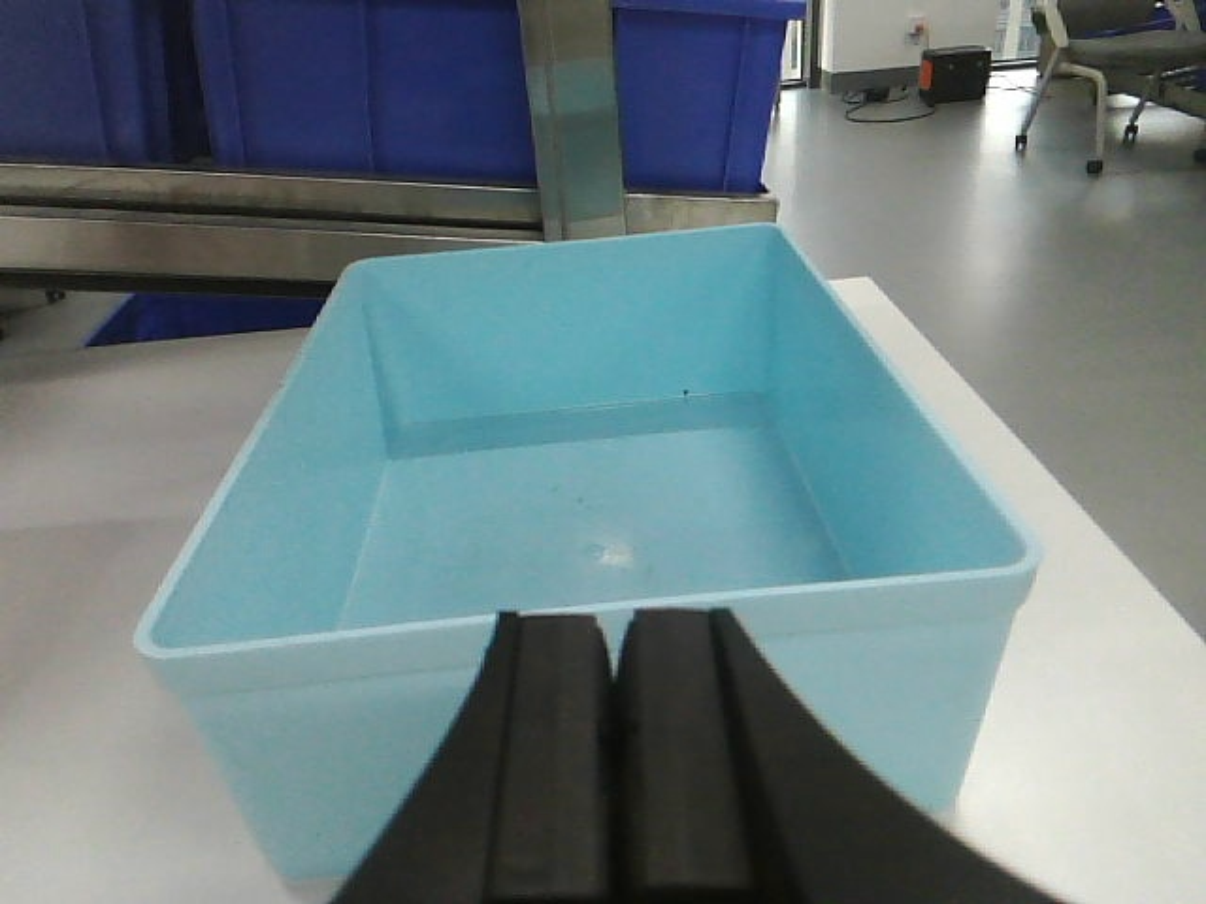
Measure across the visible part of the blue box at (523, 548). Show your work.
Actual size ≈ 23.7 cm
Edges: (160, 589), (994, 495)
Apparent size = √((994 − 160)² + (589 − 495)²) = 839 px
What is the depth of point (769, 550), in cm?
41.9
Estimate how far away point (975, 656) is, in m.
0.255
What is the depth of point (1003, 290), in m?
2.395
